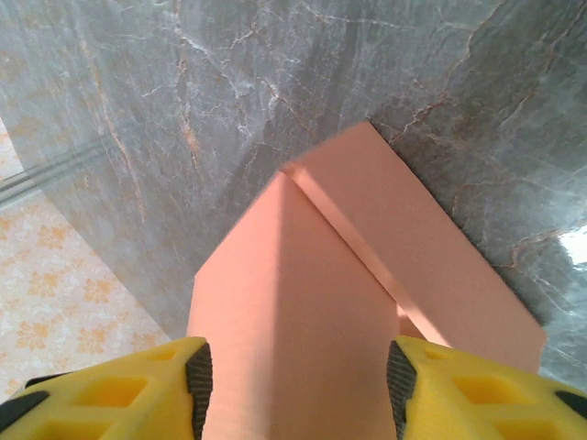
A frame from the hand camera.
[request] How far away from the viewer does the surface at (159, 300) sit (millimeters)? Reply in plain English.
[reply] The camera is separated from the surface at (159, 300) by 533mm.
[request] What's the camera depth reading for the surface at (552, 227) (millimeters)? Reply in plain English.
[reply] The z-distance from the camera to the surface at (552, 227) is 108mm.
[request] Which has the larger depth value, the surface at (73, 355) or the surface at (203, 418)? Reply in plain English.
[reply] As for the surface at (73, 355) and the surface at (203, 418), the farther away is the surface at (73, 355).
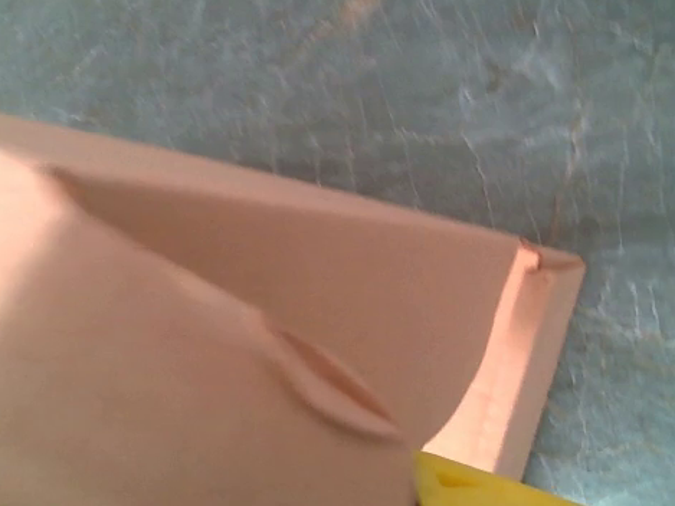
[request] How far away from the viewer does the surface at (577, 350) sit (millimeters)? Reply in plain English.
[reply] The camera is separated from the surface at (577, 350) by 152mm.
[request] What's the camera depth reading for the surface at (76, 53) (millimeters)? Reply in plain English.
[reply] The z-distance from the camera to the surface at (76, 53) is 294mm.
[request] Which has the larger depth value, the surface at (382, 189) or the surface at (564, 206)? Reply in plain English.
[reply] As for the surface at (382, 189) and the surface at (564, 206), the farther away is the surface at (382, 189).
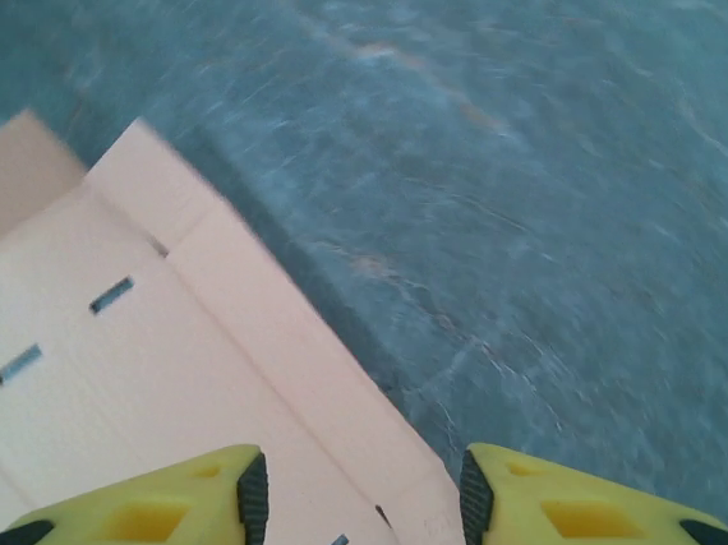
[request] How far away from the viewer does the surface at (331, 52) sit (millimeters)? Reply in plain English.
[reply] The camera is separated from the surface at (331, 52) by 254mm.
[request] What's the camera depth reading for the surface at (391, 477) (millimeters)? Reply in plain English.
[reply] The z-distance from the camera to the surface at (391, 477) is 218mm.
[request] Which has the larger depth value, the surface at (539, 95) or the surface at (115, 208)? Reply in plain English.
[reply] As for the surface at (539, 95) and the surface at (115, 208), the farther away is the surface at (539, 95).
